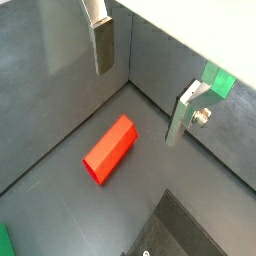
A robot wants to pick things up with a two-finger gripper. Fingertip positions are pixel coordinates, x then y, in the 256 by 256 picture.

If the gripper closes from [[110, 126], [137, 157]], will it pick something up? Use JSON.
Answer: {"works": true}

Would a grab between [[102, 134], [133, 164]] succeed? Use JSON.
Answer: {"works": true}

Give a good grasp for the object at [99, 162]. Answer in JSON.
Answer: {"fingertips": [[100, 134], [129, 172]]}

